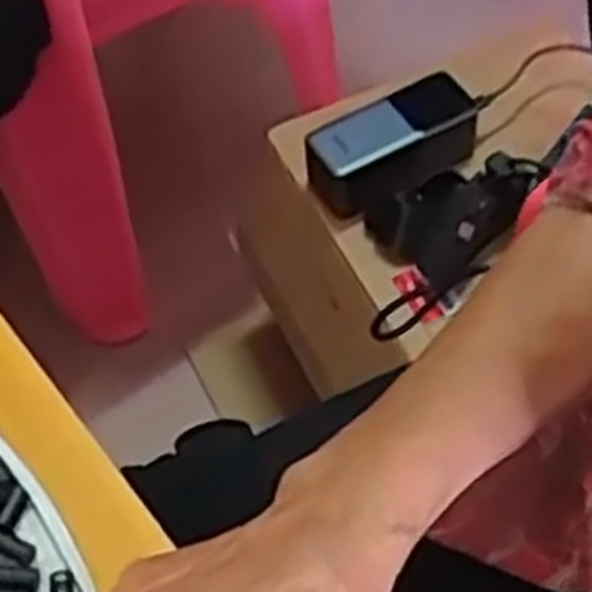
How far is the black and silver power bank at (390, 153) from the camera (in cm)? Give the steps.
Edge pixels: (309, 185), (475, 103)
Physical size ≈ 14.4 cm
Size in the image = √((475 - 309)² + (185 - 103)²) = 185 px
Focal length ≈ 1130 px
Depth = focal length × physical size / size in the image = 1130 × 14.4 / 185 = 88.0 cm
